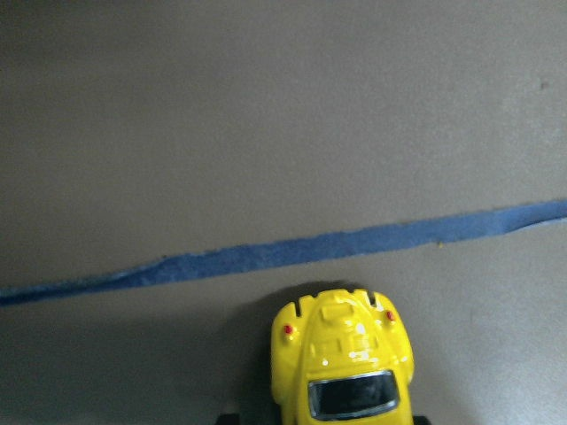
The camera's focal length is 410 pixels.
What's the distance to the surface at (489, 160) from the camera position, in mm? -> 137 mm
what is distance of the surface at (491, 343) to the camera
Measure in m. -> 0.158 m
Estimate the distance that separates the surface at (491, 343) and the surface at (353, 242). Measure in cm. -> 7.2 cm
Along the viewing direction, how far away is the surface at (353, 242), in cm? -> 14.0 cm
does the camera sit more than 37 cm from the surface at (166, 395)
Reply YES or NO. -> NO
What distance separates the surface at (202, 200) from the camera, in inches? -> 5.1 in
